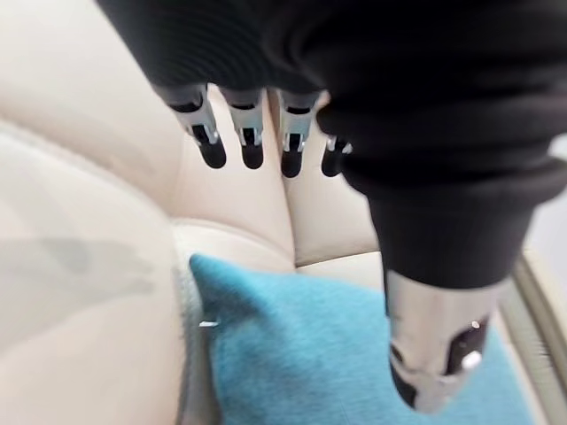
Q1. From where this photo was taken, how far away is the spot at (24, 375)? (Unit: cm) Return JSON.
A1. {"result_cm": 9.5}

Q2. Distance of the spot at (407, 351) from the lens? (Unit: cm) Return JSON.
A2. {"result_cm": 7.1}

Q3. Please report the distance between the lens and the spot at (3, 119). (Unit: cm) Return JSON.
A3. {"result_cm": 11.4}

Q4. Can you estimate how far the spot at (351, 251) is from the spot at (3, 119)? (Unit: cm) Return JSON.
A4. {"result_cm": 42.1}

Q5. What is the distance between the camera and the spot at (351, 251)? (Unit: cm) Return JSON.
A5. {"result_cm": 45.4}

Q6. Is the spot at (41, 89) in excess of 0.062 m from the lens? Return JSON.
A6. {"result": true}

